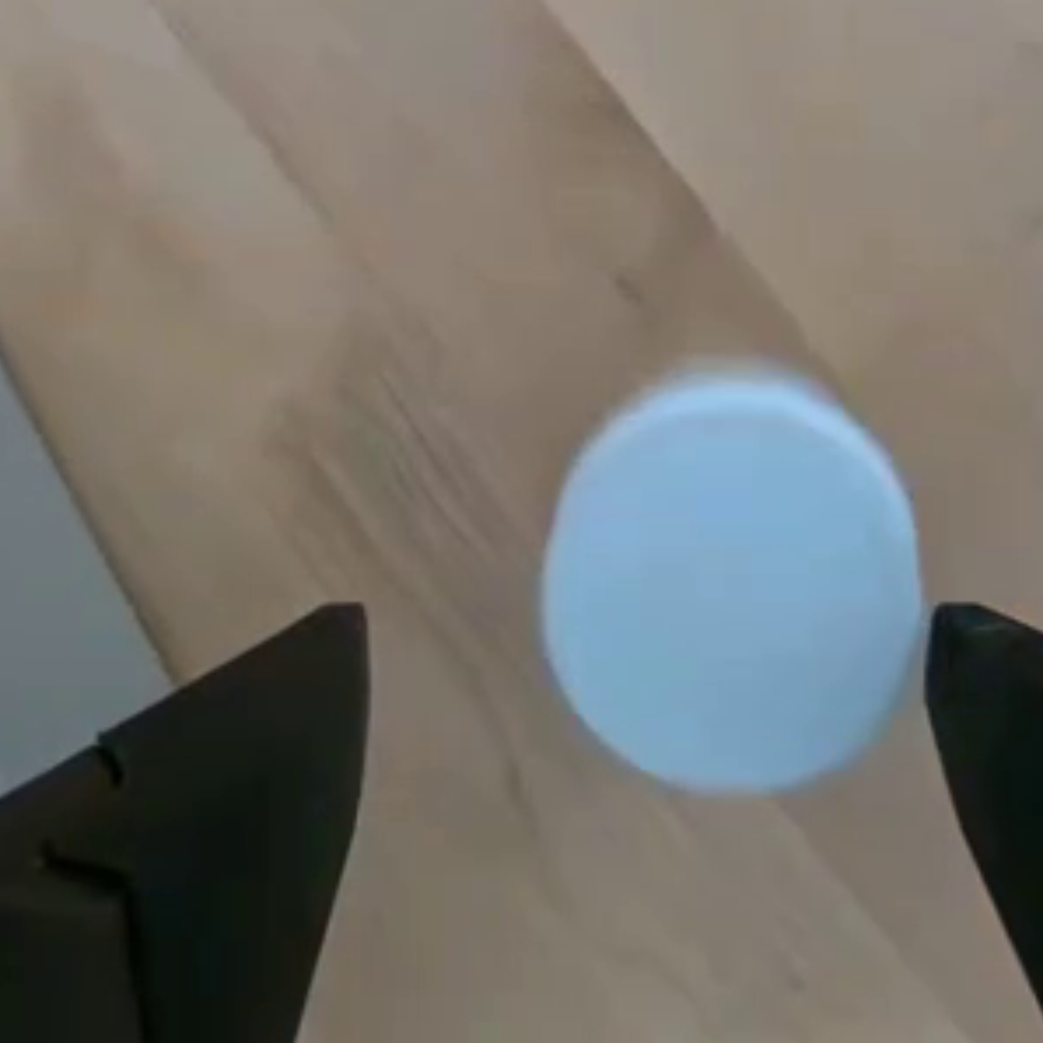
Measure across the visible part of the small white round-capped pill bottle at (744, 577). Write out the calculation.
Real span: about 3.8 cm
Edges: (544, 577), (918, 577)
Apparent span = 918 - 544 = 374 px
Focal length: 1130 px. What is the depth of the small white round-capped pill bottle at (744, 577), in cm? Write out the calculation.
Depth = focal length * real span / apparent span = 1130 * 3.8 / 374 = 11.5 cm
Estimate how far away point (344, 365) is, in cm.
17.9
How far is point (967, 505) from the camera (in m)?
0.167
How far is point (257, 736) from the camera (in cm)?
7.6
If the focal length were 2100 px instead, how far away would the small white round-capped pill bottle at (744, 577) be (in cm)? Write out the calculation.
Depth = focal length * real span / apparent span = 2100 * 3.8 / 374 = 21.3 cm
